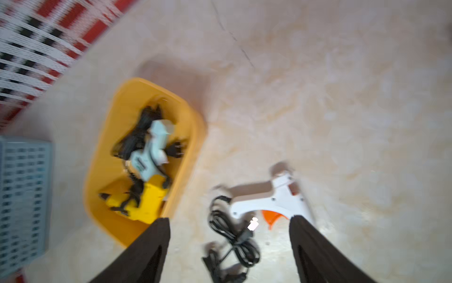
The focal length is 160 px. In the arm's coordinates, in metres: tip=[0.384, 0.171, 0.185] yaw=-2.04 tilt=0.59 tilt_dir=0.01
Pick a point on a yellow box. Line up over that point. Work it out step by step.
Yellow box: at (139, 93)
Going straight down, the gripper lands at: (258, 178)
Error right in the picture ≈ -0.204 m
Error up in the picture ≈ 0.134 m
Picture right, in the arm's axes = (cos(yaw), sin(yaw)) = (cos(-2.04), sin(-2.04)) = (-0.452, -0.892)
Picture up, in the arm's axes = (-sin(yaw), cos(yaw)) = (0.892, -0.452)
Move = error right * picture right + error up * picture up = -0.204 * (-0.452, -0.892) + 0.134 * (0.892, -0.452) = (0.212, 0.121) m
New position = tip + move = (0.384, 0.171) + (0.212, 0.121) = (0.596, 0.292) m
Length of the move = sqrt(0.212^2 + 0.121^2) = 0.244 m
Lined up before moving (within 0.02 m)? 0.244 >= 0.02, so no
